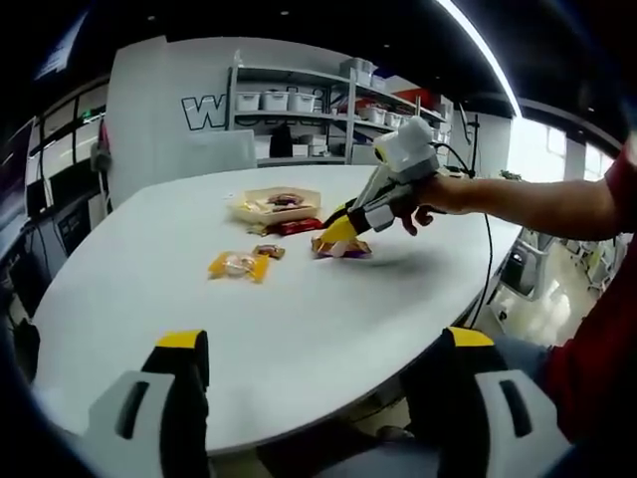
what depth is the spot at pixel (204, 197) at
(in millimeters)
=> Maybe 566 millimeters.
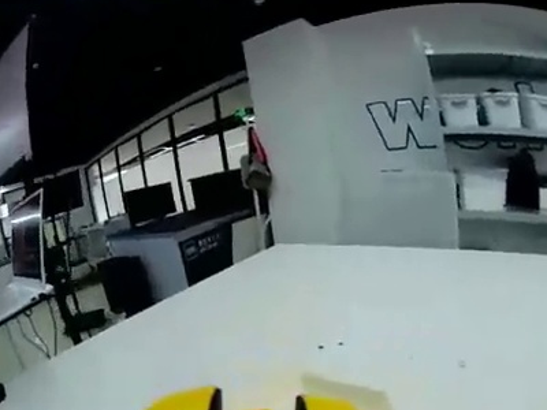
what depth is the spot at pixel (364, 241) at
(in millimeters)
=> Maybe 1021 millimeters.
